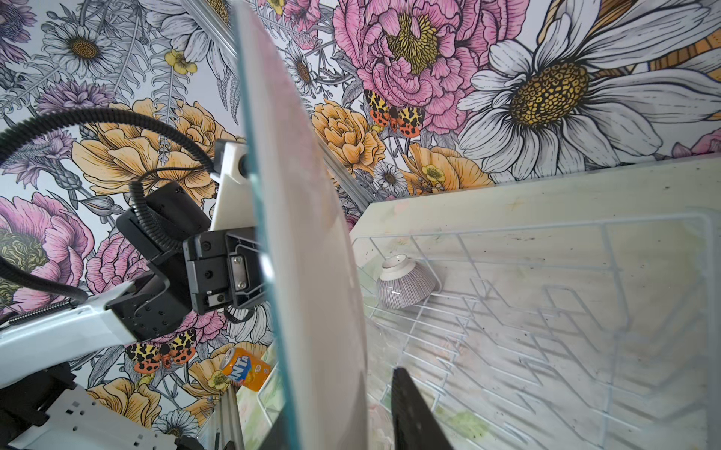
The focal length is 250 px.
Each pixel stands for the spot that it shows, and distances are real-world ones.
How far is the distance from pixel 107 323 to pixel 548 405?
477mm

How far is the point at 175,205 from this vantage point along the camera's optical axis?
26.3 cm

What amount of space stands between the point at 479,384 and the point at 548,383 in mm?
72

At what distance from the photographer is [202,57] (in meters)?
0.71

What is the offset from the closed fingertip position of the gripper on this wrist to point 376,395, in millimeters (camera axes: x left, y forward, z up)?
(-38, 310, -185)

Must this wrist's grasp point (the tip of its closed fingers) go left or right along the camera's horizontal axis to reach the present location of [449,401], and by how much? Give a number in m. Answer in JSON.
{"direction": "right", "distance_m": 0.125}

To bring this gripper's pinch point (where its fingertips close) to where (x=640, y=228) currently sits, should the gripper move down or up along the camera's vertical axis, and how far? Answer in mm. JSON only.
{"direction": "up", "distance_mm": 62}

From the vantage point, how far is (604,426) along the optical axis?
22.3 centimetres

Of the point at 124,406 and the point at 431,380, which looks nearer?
the point at 431,380

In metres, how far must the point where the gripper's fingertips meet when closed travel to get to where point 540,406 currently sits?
0.28

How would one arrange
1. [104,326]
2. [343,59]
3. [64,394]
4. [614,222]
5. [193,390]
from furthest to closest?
[193,390]
[343,59]
[64,394]
[614,222]
[104,326]

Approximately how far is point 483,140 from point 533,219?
0.17 meters

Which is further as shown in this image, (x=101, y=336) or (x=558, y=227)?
(x=558, y=227)

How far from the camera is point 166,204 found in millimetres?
257

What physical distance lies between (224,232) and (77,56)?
29.59 inches

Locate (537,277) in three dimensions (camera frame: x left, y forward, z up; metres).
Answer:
(-0.253, 0.347, -0.050)

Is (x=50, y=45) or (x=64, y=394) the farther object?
(x=50, y=45)

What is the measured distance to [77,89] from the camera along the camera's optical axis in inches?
23.24

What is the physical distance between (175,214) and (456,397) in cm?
38.6

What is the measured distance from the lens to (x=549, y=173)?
46.2cm

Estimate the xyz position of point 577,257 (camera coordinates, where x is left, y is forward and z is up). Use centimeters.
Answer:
(-29.2, 32.7, -2.3)

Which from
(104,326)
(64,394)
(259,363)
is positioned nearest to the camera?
(104,326)

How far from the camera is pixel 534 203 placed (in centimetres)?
42.6

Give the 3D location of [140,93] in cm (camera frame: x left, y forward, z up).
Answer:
(54.4, 64.5, 34.8)

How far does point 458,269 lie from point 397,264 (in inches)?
4.29

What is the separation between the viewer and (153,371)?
2.236 ft

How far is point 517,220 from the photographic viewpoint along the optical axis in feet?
1.41
